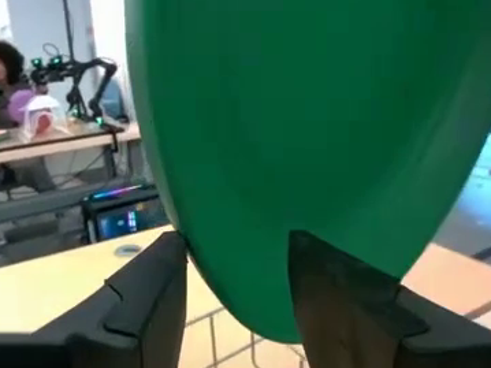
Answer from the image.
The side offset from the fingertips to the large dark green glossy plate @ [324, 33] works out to 3.3 cm right.
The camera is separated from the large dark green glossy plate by 15.3 cm.
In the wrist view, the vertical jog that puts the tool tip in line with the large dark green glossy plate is 4.9 cm up.
